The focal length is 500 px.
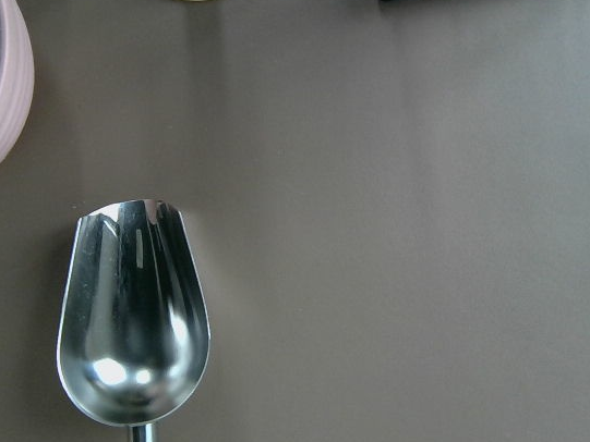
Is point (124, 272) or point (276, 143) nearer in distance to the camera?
point (124, 272)

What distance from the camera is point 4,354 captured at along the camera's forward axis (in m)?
0.36

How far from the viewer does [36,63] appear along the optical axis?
0.36m

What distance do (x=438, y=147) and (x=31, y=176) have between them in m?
0.29

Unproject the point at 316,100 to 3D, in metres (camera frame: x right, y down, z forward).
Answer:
(0.016, -0.087, 0.365)

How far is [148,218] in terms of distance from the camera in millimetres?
351

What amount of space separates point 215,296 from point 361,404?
12.9 cm

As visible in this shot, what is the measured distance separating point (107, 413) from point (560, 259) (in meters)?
0.33

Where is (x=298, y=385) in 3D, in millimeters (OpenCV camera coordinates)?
(2, 118, 358)

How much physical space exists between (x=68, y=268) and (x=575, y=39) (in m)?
0.40

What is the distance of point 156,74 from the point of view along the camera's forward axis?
365mm

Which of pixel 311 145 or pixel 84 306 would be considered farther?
pixel 311 145

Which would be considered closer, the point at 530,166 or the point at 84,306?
the point at 84,306

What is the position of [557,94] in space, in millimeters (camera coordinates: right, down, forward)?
(191, -92, 366)

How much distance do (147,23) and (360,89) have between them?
161 mm

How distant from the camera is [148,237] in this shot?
347 millimetres

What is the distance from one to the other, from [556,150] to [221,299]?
0.868ft

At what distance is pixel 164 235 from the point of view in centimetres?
34.7

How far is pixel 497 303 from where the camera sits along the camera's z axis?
0.36 m

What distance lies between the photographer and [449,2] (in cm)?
36.8

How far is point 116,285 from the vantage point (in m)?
0.34
